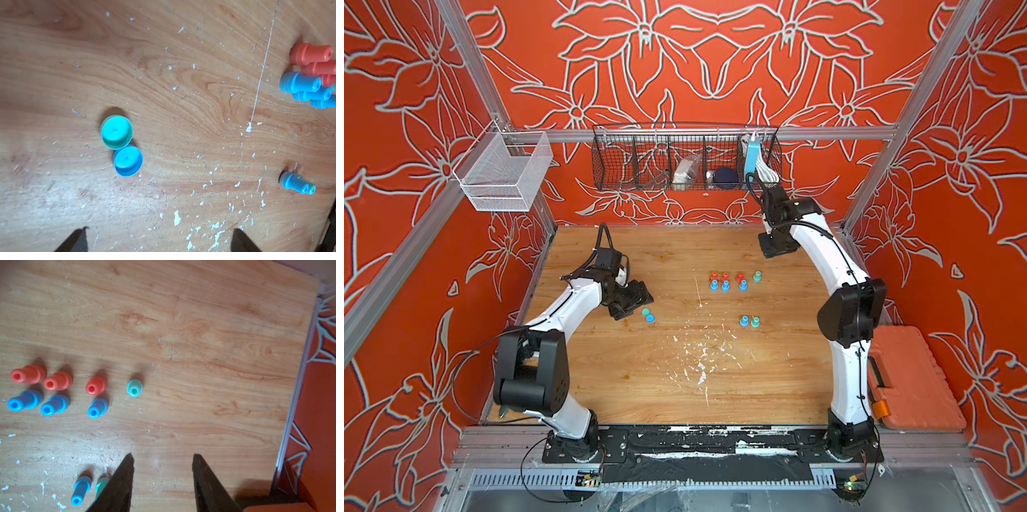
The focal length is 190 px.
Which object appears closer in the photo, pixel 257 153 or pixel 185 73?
pixel 185 73

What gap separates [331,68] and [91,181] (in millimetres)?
315

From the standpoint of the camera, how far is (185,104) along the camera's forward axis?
0.19 metres

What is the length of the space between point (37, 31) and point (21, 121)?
0.06 m

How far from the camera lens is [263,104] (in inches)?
10.28

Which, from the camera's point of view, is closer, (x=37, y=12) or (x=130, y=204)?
(x=37, y=12)

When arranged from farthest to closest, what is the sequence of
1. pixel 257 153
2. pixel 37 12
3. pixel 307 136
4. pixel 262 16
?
pixel 307 136, pixel 257 153, pixel 262 16, pixel 37 12

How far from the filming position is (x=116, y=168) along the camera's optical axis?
0.541ft

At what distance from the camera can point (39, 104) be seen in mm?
127

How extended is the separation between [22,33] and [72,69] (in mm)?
33

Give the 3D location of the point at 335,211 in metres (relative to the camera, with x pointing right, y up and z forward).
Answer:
(0.435, -0.209, 0.527)

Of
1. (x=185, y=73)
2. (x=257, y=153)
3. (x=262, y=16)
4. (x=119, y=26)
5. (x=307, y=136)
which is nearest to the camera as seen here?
(x=119, y=26)

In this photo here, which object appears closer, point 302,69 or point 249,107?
point 249,107

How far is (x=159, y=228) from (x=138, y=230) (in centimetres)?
2.6

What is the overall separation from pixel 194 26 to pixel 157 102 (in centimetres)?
7.2

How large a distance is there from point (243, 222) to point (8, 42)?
0.35 meters

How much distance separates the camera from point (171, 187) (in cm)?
21.0

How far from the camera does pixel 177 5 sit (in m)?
0.16

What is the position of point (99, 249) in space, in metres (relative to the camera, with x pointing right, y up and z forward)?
(-0.065, -0.110, 0.179)

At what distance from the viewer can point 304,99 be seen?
0.28 m

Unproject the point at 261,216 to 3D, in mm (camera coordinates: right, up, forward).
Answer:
(157, -144, 334)

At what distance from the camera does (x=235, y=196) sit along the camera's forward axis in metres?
0.28

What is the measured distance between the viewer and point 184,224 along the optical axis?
235mm
